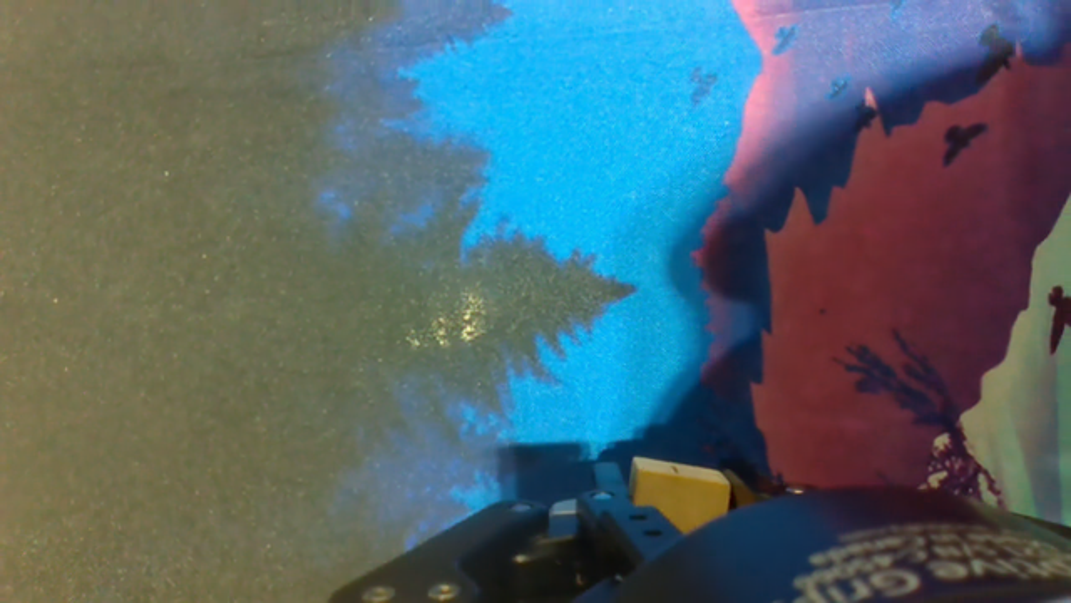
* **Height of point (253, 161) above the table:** 0 mm.
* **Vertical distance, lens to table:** 226 mm.
